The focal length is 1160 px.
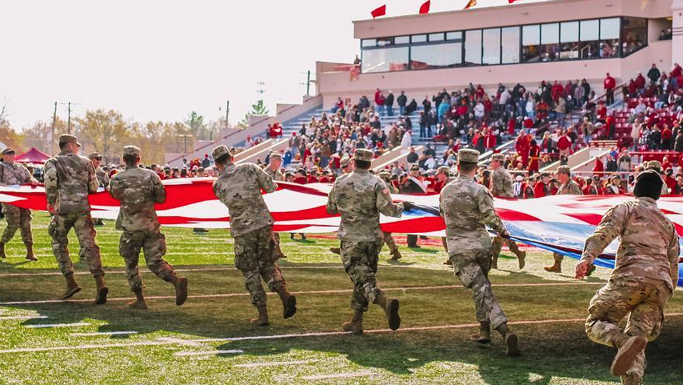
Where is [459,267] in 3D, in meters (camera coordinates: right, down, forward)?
(1.05, 0.67, 10.39)

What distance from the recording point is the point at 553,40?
4509cm

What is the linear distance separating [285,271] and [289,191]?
2.81m

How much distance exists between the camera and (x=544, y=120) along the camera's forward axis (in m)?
39.8

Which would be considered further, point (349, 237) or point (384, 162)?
point (384, 162)

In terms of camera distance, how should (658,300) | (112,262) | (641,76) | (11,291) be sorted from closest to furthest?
(658,300) → (11,291) → (112,262) → (641,76)

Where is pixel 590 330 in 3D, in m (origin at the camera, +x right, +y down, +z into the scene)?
(1.66, 0.92, 7.71)

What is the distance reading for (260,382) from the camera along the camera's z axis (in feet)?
28.5

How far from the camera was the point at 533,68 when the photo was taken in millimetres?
45204

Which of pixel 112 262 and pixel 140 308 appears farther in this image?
pixel 112 262

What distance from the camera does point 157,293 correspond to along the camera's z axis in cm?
1433

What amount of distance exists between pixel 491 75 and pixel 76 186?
34862 millimetres

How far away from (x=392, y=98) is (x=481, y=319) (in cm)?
3691

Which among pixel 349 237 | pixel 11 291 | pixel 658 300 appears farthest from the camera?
pixel 11 291

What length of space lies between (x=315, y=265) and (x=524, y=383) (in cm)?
1004

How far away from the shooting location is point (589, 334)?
777 cm

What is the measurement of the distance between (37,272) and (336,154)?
82.6 feet

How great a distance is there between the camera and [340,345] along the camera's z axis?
10480 millimetres

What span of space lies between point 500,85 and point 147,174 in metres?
33.4

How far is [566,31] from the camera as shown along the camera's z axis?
4463 cm

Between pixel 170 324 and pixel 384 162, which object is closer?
pixel 170 324

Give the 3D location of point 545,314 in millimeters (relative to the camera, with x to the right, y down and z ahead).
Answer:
(2239, 1341, 12727)

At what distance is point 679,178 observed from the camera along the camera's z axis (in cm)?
2670
